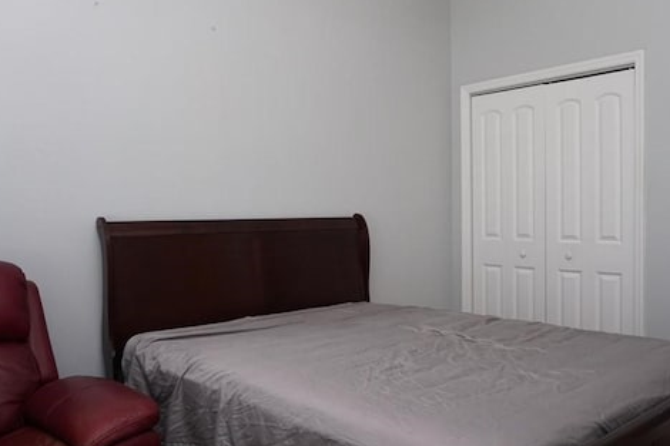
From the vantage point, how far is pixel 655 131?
311 centimetres

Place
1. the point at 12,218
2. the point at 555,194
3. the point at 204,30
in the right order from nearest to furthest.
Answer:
the point at 12,218 → the point at 204,30 → the point at 555,194

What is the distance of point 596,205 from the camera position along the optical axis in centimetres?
338

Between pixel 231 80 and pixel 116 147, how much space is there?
27.9 inches

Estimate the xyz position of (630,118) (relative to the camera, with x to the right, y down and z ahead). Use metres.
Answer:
(1.68, -0.59, 3.22)

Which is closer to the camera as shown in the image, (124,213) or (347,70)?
(124,213)

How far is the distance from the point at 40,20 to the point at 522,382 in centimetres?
233

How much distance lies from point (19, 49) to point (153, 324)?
124 cm

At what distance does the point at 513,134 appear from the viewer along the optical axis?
12.5 ft

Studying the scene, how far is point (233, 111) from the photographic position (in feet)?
10.1

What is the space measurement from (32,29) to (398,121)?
7.11ft

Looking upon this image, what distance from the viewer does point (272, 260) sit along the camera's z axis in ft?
10.2

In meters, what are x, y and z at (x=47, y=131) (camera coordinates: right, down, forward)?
(-1.17, -0.37, 2.50)

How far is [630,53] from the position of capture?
3.20 meters

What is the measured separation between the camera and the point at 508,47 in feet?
12.5

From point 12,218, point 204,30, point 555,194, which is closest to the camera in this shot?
point 12,218

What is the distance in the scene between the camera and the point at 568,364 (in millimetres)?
1892

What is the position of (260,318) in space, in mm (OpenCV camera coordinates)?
(-363, 468, 2873)

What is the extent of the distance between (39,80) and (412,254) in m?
2.41

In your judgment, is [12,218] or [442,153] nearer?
[12,218]

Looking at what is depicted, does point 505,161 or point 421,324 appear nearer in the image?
point 421,324

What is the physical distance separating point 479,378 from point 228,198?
68.4 inches

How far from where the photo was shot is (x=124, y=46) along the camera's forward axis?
8.93 ft
